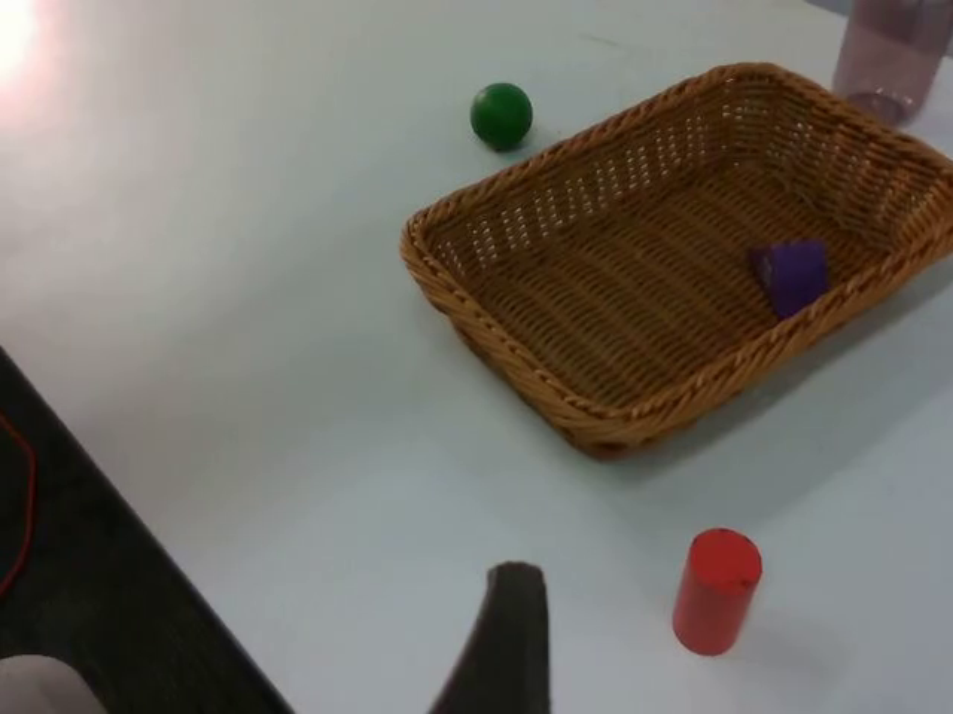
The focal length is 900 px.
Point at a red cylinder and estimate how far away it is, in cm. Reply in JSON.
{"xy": [716, 592], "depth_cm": 36.3}
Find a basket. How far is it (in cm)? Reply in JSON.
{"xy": [499, 335], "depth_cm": 44.9}
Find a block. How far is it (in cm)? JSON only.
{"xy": [792, 272], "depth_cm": 50.8}
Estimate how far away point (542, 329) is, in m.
0.523
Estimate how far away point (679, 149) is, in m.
0.594
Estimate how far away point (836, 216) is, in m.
0.571
